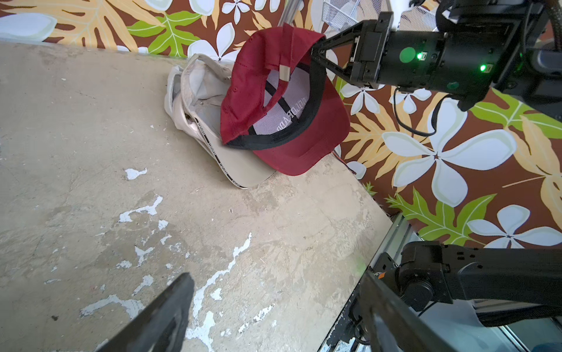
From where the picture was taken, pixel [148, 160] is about 351 mm away.
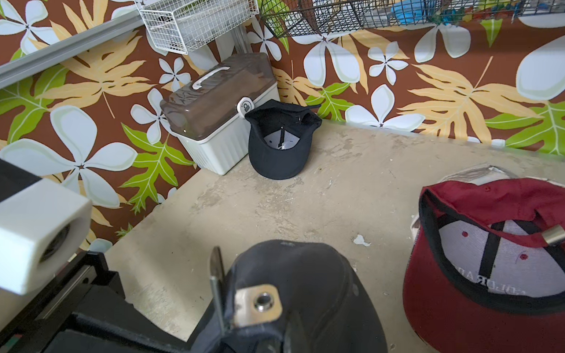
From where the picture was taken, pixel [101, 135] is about 630 mm away.
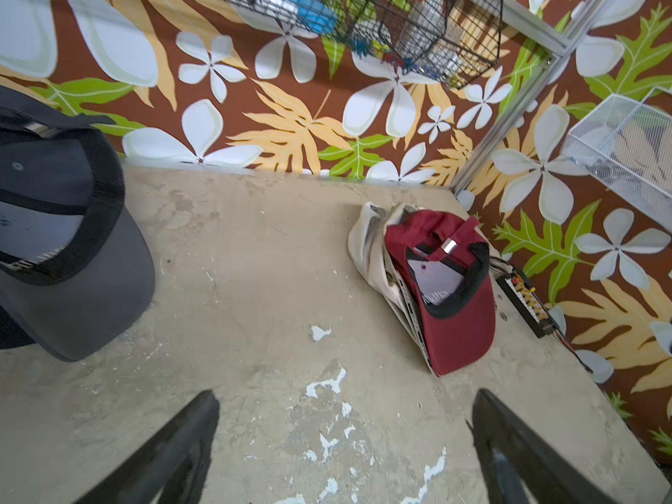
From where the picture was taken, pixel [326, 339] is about 404 mm away.
